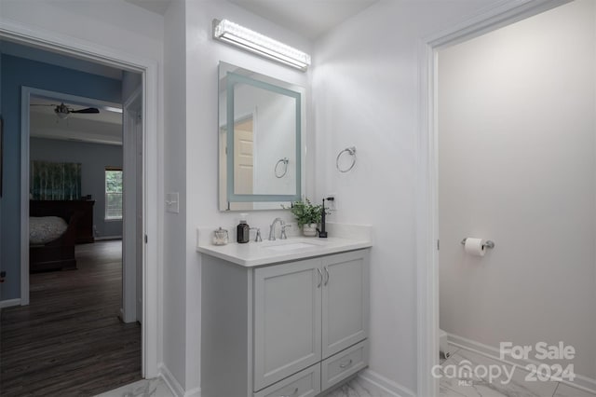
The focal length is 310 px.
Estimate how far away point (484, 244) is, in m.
2.397
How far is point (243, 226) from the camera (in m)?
2.043
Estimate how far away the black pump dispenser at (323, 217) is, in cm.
236.0
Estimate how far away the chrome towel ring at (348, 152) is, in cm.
226.4
